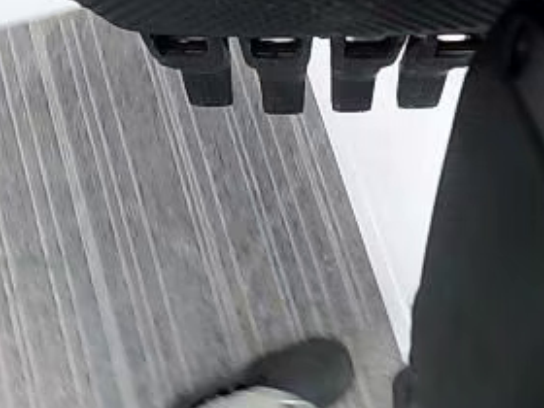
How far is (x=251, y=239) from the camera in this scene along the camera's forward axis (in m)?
0.615

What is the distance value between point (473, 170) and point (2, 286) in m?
0.627

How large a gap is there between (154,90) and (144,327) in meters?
0.254

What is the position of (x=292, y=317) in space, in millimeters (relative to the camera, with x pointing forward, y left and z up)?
(605, -22, -117)

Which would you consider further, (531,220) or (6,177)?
(6,177)

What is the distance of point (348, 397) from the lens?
596 mm

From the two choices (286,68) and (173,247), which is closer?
(286,68)

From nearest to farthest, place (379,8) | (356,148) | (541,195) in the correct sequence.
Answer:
(541,195)
(379,8)
(356,148)

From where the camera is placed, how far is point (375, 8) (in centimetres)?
7.4

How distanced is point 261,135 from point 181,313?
206 millimetres

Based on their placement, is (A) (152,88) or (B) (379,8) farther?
(A) (152,88)

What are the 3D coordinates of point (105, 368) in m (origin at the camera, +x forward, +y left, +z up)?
(0.599, 0.162, -0.161)

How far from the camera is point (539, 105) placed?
0.050m

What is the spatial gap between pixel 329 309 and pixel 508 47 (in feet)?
1.855

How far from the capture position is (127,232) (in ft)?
2.032

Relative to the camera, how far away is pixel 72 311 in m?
0.607

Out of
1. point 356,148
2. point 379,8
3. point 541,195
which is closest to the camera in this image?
point 541,195

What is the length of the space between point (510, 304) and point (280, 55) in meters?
0.071

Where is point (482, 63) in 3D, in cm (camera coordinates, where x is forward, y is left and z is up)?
(6.1, -2.3, 1.5)

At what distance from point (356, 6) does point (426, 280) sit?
0.038m

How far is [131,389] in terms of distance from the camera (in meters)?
0.596

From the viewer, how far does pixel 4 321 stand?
60.6 cm

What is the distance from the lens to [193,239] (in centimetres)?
61.7
